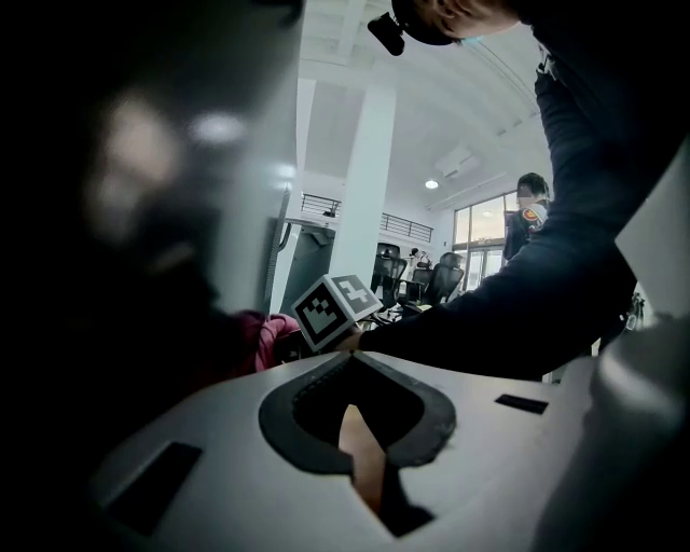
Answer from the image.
Answer this for the image: the spot at (353,251) closer to the camera than the spot at (401,232)? Answer in JSON.
Answer: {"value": true}
How far from the spot at (316,212) is the spot at (422,276) in feet? Answer in JSON.
Answer: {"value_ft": 16.7}
Range to the spot at (316,212) in feet? Answer in JSON.
Answer: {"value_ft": 20.9}
what is distance of the spot at (280,301) to the camera
(in feet) Answer in JSON.
Answer: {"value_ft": 3.9}
Quick one: depth of the spot at (319,180) in feet? Answer in JSON.
Answer: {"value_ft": 19.7}
How far from the camera would you say the spot at (422,276) is in feet? Answer in JSON.
Answer: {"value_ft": 9.1}
